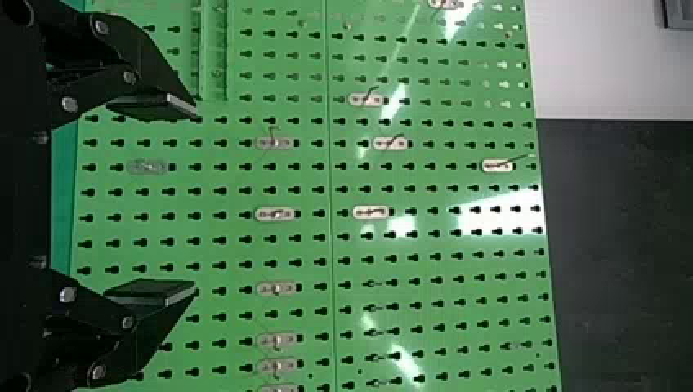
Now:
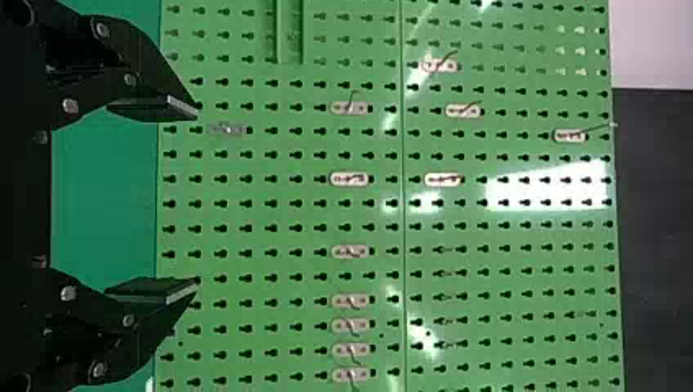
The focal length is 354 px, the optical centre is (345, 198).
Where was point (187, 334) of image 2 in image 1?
hidden
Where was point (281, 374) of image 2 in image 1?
out of view
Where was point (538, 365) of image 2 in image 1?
out of view
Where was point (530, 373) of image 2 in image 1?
out of view
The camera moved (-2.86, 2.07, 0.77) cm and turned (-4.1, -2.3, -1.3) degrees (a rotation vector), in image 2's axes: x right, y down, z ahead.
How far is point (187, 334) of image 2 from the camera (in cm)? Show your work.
Match in image 1: hidden, so can't triangulate
Estimated depth ≈ 82.8 cm
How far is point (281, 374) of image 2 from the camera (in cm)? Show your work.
Match in image 1: out of view, so can't triangulate
Estimated depth ≈ 84.4 cm
